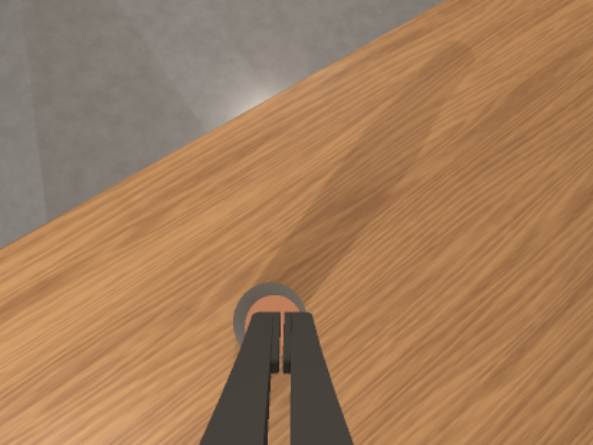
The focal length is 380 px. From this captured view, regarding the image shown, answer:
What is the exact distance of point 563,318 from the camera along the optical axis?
0.369 meters

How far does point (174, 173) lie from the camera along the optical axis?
35.3 cm

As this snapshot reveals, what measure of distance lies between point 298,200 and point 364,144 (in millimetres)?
92

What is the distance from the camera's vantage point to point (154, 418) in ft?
1.039

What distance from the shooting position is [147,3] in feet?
4.462

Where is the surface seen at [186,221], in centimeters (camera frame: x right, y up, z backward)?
(-10.1, 0.4, -34.7)

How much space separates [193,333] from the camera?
33.1cm

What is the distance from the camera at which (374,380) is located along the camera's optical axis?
13.40 inches

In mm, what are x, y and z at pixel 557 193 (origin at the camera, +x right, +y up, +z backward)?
(275, 33, -394)

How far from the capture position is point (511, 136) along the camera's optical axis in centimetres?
40.2

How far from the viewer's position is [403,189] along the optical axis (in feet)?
1.233
